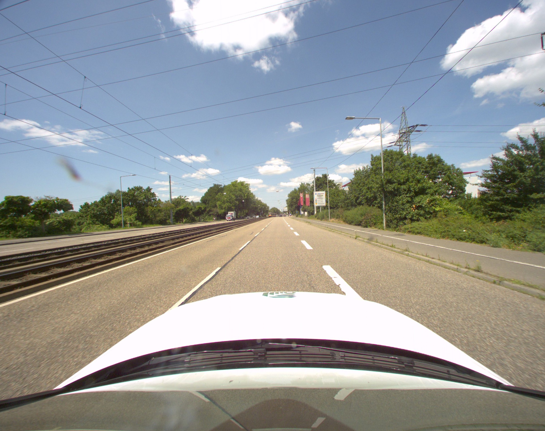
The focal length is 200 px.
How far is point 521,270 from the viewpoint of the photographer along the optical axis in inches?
181

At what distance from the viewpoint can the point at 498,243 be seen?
7.17m

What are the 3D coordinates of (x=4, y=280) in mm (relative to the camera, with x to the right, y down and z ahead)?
(-7287, 1744, 5457)

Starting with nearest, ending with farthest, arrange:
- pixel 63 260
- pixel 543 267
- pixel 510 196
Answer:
1. pixel 543 267
2. pixel 63 260
3. pixel 510 196

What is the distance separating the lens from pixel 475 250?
6.63m

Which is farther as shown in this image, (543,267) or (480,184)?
(480,184)

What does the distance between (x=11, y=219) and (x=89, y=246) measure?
17408 millimetres

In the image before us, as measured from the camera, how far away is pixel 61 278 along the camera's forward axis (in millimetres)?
4788

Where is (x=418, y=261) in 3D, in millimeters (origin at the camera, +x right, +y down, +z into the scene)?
(4321, 1412, 6180)

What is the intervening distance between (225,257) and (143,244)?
7.12 m

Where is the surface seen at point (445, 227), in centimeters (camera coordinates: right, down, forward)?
(829, 62, 1001)

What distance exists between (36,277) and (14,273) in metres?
1.69

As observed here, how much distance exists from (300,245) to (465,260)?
226 inches

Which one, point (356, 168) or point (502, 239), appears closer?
point (502, 239)

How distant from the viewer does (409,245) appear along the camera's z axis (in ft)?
27.3

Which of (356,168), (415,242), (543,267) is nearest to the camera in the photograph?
(543,267)

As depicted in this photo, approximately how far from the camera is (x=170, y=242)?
1158 centimetres

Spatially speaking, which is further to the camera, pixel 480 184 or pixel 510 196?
pixel 480 184

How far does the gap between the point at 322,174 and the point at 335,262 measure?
6761cm

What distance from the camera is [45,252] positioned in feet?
32.5

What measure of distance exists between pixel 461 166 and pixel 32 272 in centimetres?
3573

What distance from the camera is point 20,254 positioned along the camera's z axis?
910 cm

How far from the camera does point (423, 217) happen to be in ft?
40.1
